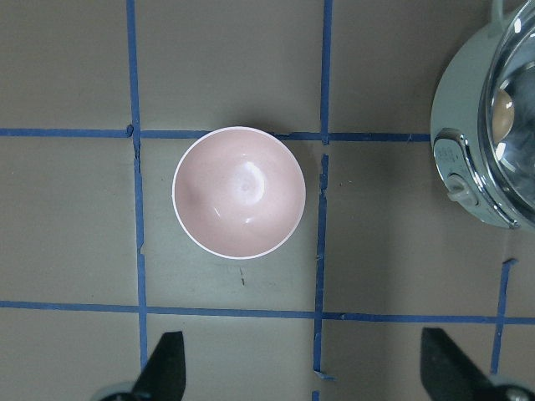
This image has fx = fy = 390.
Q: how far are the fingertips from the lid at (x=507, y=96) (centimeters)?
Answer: The fingertips are 38.2 centimeters from the lid at (x=507, y=96).
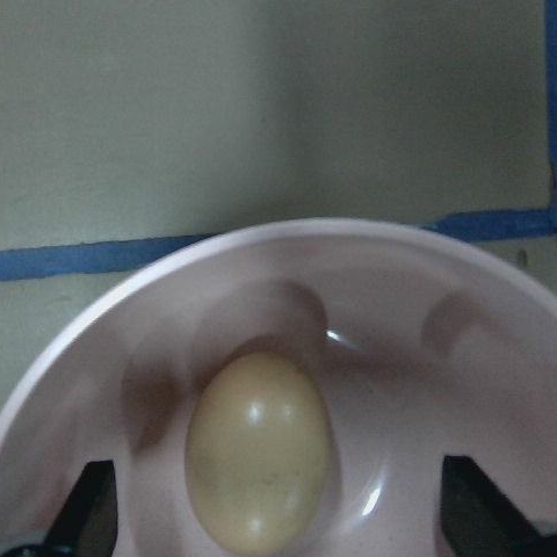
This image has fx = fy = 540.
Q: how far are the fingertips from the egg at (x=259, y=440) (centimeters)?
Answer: The fingertips are 2.1 centimeters from the egg at (x=259, y=440).
